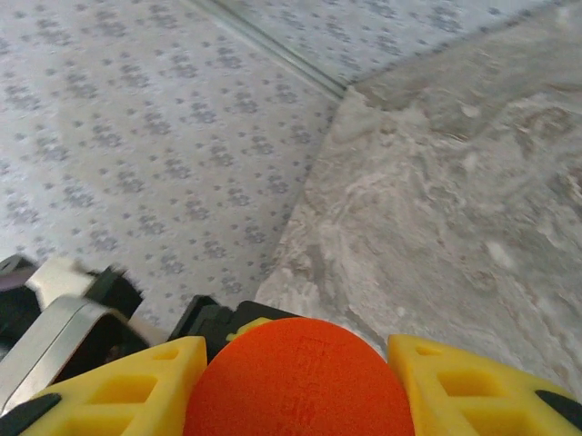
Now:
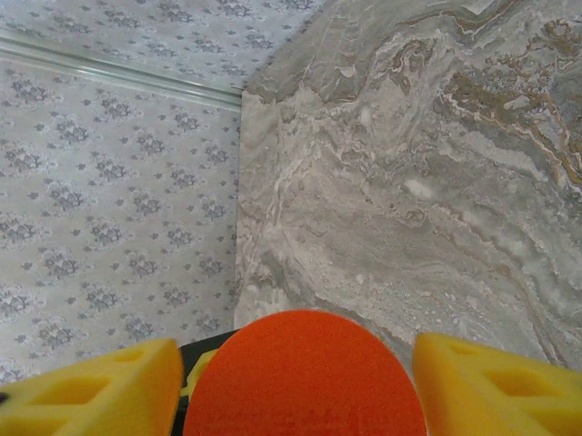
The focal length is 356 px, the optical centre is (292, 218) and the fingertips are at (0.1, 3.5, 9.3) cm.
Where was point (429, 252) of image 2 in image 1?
[485, 319]
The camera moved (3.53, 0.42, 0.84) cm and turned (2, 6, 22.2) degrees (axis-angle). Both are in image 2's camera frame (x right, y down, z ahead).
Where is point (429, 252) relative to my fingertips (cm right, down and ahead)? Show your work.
Same point in image 1: (485, 319)
Lens distortion: small
Without the rotation = (485, 319) rotated by (-2, -6, -22.2) degrees = (466, 256)
Shift in x = 466 - 429 = 37 px
Pixels from centre = 466 - 292 = 174 px
Depth = (focal length * move right - pixels from centre * move ahead) / shift = (356 * 3.53 - 174 * 0.84) / 37 = (1256.68 - 146.16) / 37 = 1110.52 / 37 = 30.0 cm
Right of the camera = (x - centre x) * depth / focal length = (429 - 292) * 30.0 / 356 = 11.5 cm
Down from the camera = (y - centre y) * depth / focal length = (252 - 218) * 30.0 / 356 = 2.9 cm
From the fingertips = (right, down, depth) - fingertips = (11.5, 2.9, 30.0) - (0.1, 3.5, 9.3) = (11.4, -0.6, 20.7) cm
Between the fingers? no
